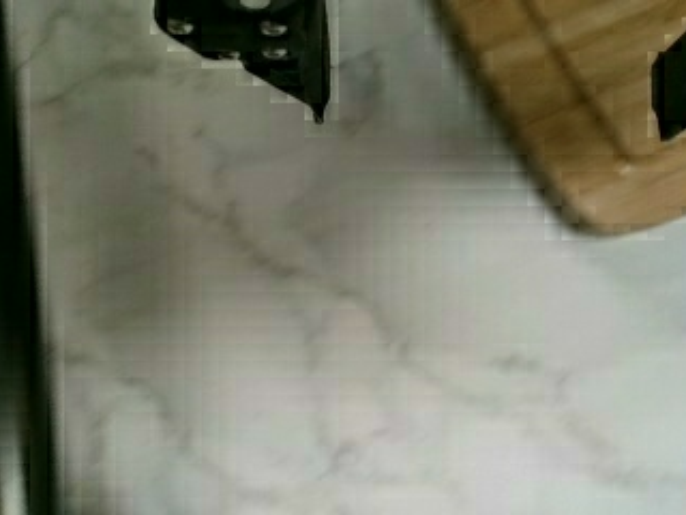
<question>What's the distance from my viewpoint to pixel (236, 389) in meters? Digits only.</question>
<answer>0.247</answer>
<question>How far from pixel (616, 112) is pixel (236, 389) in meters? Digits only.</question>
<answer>0.167</answer>
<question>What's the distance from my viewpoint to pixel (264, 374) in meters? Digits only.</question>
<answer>0.247</answer>
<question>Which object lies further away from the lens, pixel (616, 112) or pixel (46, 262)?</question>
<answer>pixel (46, 262)</answer>
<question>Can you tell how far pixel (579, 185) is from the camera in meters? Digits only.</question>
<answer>0.224</answer>
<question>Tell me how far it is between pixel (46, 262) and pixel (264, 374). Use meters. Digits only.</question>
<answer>0.096</answer>
